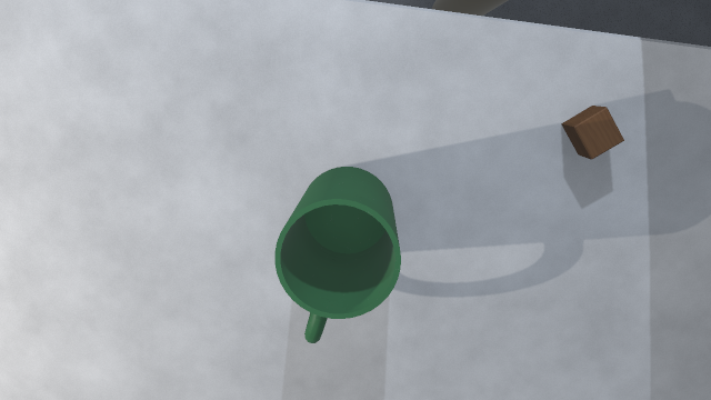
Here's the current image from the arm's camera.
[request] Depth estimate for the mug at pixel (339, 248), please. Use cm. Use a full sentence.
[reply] The distance from the camera to the mug at pixel (339, 248) is 37.7cm.
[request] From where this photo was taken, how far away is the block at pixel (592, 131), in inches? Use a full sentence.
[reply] From the viewpoint of this photo, the block at pixel (592, 131) is 13.1in away.
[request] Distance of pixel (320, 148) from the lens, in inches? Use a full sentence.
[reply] Pixel (320, 148) has a depth from the camera of 14.4in.
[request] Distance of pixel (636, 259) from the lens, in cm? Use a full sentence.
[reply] Pixel (636, 259) is at a depth of 37.6cm.
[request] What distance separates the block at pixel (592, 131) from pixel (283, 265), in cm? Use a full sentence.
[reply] The direct distance between the block at pixel (592, 131) and pixel (283, 265) works out to 21.4cm.
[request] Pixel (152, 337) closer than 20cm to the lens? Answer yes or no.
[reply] No
